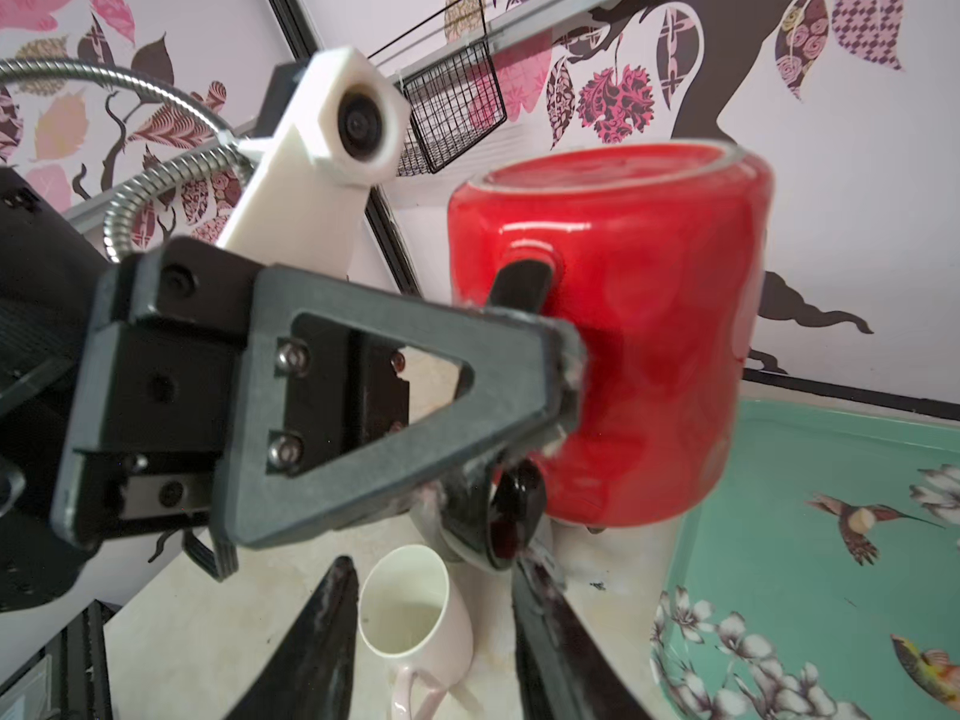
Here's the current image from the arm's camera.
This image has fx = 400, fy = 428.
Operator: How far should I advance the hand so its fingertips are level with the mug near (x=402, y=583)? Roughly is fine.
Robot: 7 in
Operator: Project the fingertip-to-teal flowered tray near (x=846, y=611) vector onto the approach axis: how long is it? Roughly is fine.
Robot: 5 in
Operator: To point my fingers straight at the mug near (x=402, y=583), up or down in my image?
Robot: down
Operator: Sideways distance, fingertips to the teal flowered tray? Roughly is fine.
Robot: right: 12 in
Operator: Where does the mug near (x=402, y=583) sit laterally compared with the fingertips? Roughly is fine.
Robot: left: 1 in
